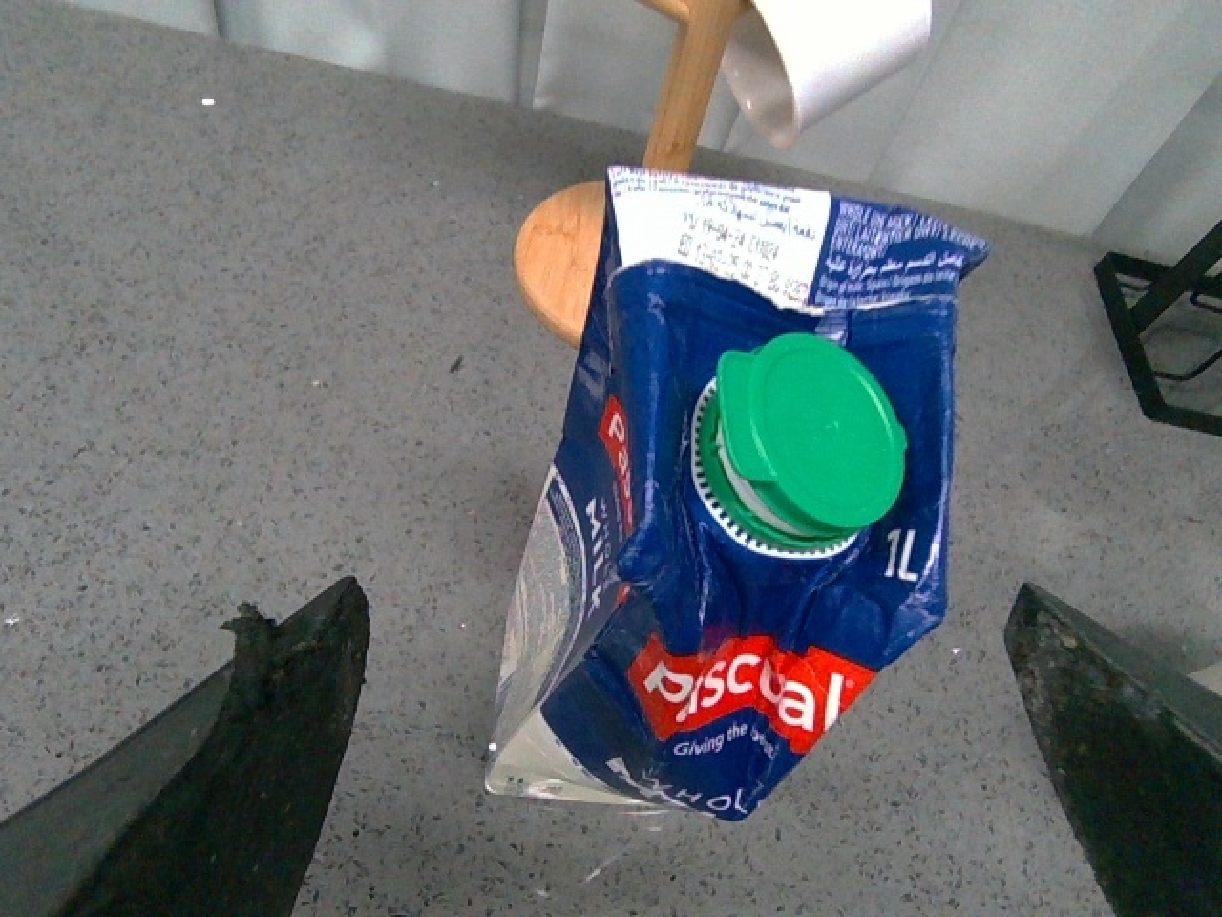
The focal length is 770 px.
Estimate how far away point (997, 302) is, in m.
0.47
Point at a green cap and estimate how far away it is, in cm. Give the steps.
Location: (812, 428)
Endpoints: (767, 343), (831, 543)
Size in the image = sqrt((831 - 767)**2 + (543 - 343)**2) = 210 px
Real size ~ 3.0 cm
Distance from the camera = focal length * real size / size in the image = 770 * 3.0 / 210 = 11.0 cm
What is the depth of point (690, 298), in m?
0.12
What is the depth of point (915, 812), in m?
0.28
